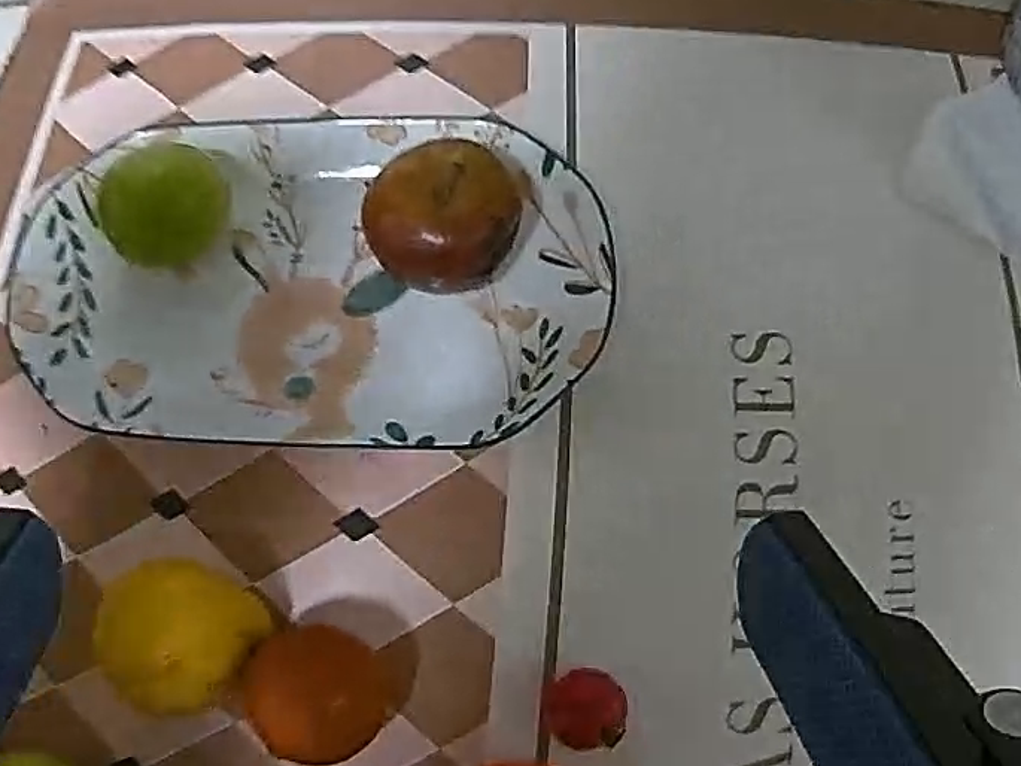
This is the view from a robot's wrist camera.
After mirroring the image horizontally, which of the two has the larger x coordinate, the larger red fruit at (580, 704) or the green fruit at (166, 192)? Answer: the green fruit
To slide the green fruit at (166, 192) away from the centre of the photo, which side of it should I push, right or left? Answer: right
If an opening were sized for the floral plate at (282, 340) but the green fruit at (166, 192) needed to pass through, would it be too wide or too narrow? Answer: too wide
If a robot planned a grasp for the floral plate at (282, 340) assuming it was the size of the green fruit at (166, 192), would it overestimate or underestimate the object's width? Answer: underestimate
